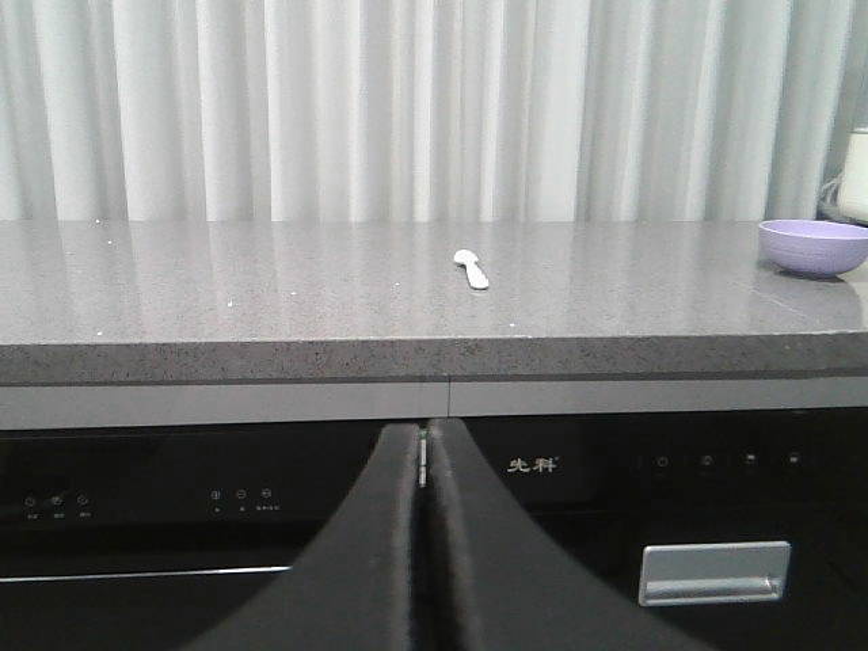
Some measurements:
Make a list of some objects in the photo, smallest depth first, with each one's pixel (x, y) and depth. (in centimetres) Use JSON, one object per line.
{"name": "purple bowl", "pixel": [822, 248], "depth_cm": 81.0}
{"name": "white spoon", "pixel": [465, 258], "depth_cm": 89.9}
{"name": "white curtain", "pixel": [330, 110], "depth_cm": 121.0}

